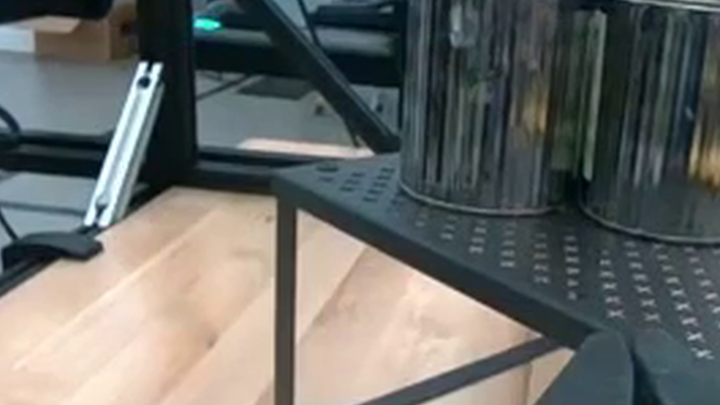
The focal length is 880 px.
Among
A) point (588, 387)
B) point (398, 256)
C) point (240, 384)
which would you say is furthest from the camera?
point (240, 384)

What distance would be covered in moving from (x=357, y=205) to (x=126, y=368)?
0.219 metres

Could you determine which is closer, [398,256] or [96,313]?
[398,256]

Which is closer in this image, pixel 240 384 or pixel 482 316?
pixel 240 384

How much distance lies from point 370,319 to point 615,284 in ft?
0.987

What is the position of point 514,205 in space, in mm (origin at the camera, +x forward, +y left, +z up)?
(346, -62, -1)

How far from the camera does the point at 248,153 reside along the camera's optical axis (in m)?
0.874

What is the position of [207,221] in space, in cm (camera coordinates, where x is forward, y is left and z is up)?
(74.5, 11.6, -1.6)

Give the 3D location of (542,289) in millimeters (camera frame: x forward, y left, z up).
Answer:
(277, -59, -28)

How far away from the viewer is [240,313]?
576 millimetres

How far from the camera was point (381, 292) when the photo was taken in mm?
608

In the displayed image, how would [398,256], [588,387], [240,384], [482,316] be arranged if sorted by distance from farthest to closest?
[482,316]
[240,384]
[398,256]
[588,387]

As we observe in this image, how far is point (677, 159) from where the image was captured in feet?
1.027

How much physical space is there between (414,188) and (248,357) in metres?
0.200

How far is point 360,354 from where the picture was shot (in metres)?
0.522

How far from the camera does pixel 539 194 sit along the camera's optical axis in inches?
13.70

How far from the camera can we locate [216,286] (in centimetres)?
61.9

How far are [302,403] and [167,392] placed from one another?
0.071 meters

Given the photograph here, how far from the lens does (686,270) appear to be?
0.294 m

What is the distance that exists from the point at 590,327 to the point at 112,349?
0.351 meters

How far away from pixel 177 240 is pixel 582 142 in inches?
16.53

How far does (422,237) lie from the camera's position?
1.061 feet
